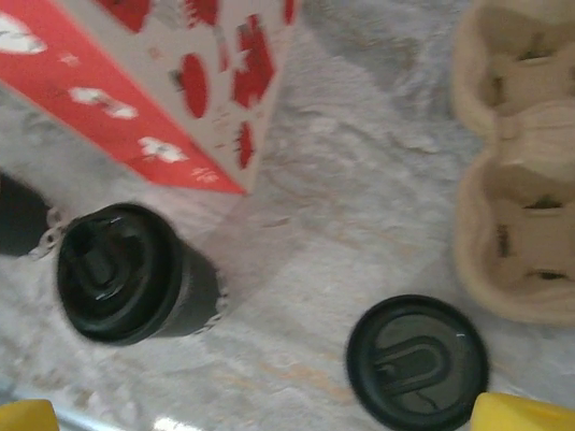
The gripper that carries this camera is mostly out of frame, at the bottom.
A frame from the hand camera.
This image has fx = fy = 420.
With respect to the fingers, the black lid at (417, 360) is located on the right.
Measured at the fingertips, my distance to the cardboard carrier at (167, 81) is 21 cm.
The off-center distance of the brown pulp cup carrier at (528, 67) from the gripper centerline is 18 cm right.
